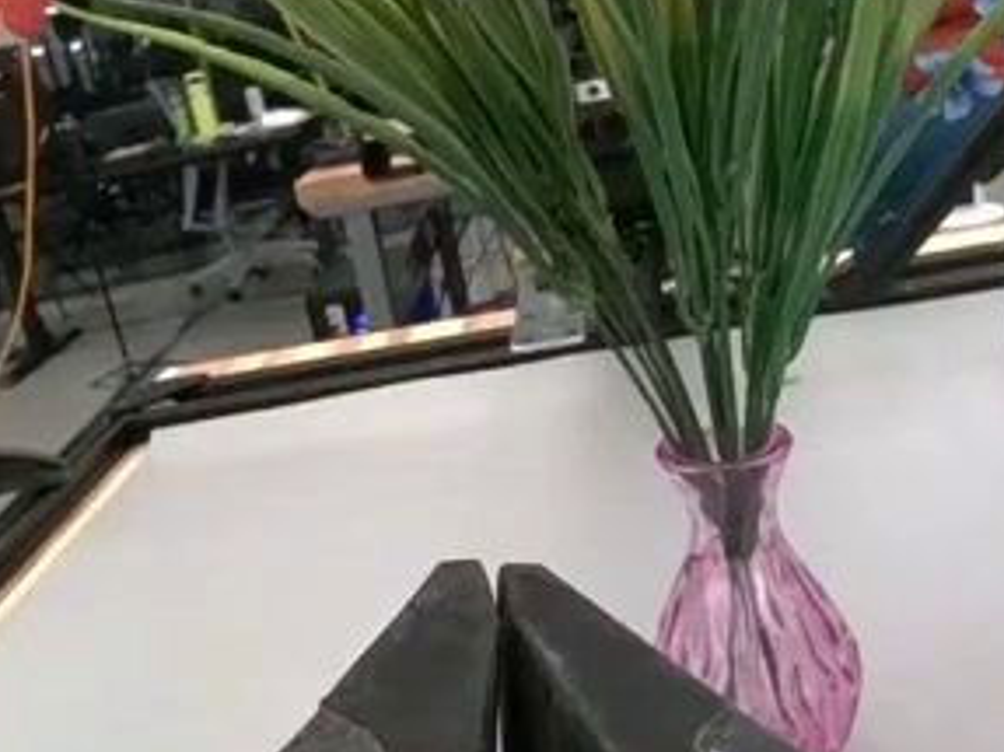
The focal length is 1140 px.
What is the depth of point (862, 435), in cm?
56.8
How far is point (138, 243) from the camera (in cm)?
492.4
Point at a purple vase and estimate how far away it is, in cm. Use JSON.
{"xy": [760, 638], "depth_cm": 32.7}
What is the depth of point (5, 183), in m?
4.461
